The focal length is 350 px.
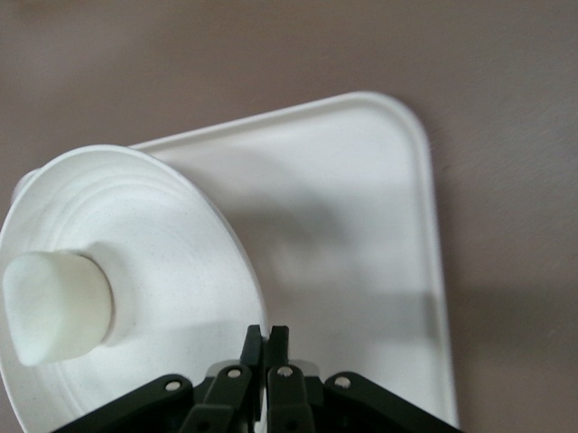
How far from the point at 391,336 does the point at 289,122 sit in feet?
0.407

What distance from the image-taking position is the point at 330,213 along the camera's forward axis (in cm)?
18.3

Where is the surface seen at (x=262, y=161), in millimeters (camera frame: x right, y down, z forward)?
(-16, -31, 196)

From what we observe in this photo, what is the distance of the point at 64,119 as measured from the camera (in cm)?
26.1

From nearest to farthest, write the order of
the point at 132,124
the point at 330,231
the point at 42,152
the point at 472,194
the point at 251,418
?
1. the point at 251,418
2. the point at 472,194
3. the point at 330,231
4. the point at 132,124
5. the point at 42,152

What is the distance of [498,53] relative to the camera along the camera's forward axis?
154mm

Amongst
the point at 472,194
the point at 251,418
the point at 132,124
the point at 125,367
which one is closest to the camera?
the point at 251,418

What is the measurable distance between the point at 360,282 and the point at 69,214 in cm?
17.4

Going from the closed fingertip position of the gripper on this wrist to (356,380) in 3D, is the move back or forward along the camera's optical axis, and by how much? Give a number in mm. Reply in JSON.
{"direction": "back", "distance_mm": 54}

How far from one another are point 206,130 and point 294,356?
142 mm

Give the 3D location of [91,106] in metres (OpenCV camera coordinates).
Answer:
(-0.144, -0.080, 0.250)

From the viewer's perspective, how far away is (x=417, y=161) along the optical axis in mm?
167

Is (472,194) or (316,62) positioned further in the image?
(316,62)

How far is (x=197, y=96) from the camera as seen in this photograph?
215 mm

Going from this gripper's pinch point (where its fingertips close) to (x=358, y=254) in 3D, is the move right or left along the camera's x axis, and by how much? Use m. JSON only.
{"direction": "right", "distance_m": 0.045}

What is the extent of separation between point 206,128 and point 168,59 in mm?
55

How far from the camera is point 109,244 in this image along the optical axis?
0.206 m

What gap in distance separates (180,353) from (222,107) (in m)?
0.144

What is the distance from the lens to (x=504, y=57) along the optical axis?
0.154 m

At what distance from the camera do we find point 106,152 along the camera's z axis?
173mm

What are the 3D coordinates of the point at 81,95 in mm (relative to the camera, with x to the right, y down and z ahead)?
(-153, -90, 253)

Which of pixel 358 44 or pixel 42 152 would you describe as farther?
pixel 42 152

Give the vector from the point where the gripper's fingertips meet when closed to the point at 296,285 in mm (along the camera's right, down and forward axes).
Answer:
(14, -22, 29)

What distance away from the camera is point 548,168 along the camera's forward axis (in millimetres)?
151

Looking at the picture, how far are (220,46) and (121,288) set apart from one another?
0.513ft

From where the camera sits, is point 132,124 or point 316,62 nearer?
point 316,62

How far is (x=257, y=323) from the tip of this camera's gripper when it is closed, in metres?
0.012
